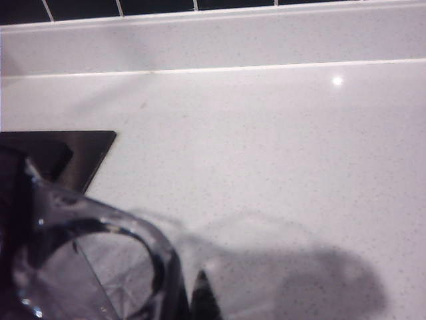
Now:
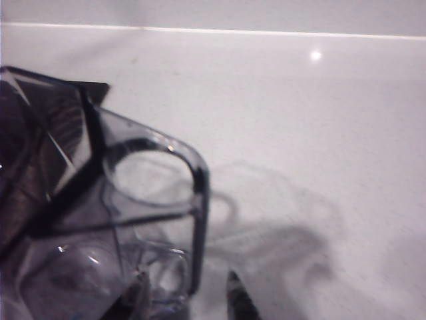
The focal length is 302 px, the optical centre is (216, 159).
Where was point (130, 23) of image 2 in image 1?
[140, 68]
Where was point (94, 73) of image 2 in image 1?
[102, 120]
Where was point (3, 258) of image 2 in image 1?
out of view
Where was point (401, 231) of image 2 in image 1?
out of view
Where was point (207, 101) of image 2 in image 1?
[217, 144]
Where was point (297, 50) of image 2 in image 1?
[314, 82]
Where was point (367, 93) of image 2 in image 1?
[397, 124]
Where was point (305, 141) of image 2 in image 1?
[330, 185]
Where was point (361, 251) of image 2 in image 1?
out of view
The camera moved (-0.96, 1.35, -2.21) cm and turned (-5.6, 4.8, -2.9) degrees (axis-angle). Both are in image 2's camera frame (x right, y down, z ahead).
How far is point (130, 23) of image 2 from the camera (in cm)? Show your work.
Same point in image 1: (140, 68)
Lens distortion: small
With the camera's turn undone = (140, 68) rotated by (5.6, -4.8, 2.9) degrees = (115, 27)
Parallax in x = 115 - 130 = -15 px
Pixels from centre = 115 - 216 = -101 px
Depth = (focal length * move right - pixels from centre * move ahead) / parallax = (302 * (-0.96) - (-101) * (-2.21)) / (-15) = (-289.92 - 223.21) / (-15) = -513.13 / (-15) = 34.2 cm
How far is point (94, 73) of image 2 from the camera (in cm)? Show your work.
Same point in image 1: (102, 120)
Lens distortion: small
With the camera's turn undone = (102, 120) rotated by (5.6, -4.8, 2.9) degrees = (73, 81)
Parallax in x = 73 - 94 = -21 px
Pixels from centre = 73 - 216 = -143 px
Depth = (focal length * move right - pixels from centre * move ahead) / parallax = (302 * (-0.96) - (-143) * (-2.21)) / (-21) = (-289.92 - 316.03) / (-21) = -605.95 / (-21) = 28.9 cm
